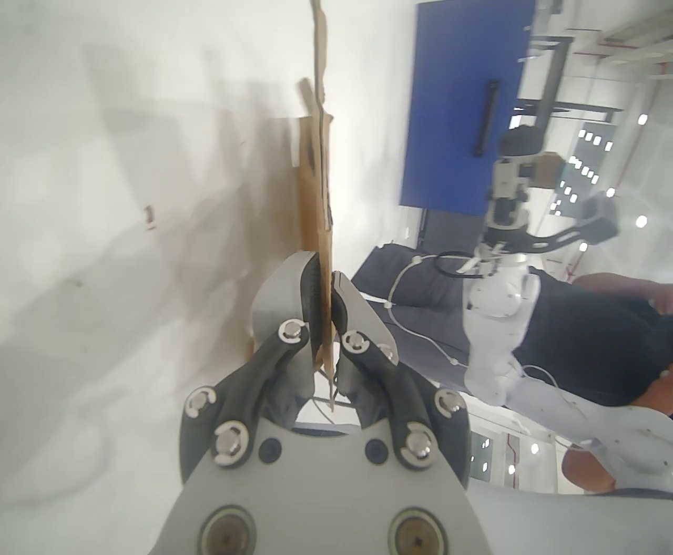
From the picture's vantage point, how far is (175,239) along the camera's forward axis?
138 millimetres

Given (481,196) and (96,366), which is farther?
(481,196)

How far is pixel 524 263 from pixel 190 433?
1.492 ft

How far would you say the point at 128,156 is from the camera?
0.11 meters

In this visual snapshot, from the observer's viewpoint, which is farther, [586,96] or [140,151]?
[586,96]

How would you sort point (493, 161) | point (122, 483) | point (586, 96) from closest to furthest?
point (122, 483), point (493, 161), point (586, 96)

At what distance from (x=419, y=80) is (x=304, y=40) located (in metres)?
0.38

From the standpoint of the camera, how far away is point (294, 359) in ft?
0.28

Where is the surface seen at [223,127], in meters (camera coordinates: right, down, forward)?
(-0.061, -0.089, 0.147)

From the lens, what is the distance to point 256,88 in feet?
0.53

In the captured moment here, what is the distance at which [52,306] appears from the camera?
0.10 metres

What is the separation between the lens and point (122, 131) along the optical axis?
10.3 cm

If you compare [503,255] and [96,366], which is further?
[503,255]

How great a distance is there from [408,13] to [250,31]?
1.245 feet

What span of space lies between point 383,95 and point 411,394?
1.345 feet

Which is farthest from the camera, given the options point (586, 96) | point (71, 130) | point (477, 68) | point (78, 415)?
point (586, 96)

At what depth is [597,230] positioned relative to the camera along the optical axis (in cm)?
26.5

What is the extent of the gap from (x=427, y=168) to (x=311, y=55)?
424 millimetres

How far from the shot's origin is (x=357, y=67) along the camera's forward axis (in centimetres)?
26.8

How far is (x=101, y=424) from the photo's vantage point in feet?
0.40

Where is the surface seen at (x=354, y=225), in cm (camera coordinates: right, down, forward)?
(4.0, -7.7, 37.0)

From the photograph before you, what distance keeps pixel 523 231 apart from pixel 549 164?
0.42m

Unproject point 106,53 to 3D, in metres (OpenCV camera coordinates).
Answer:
(-0.088, -0.090, 0.090)
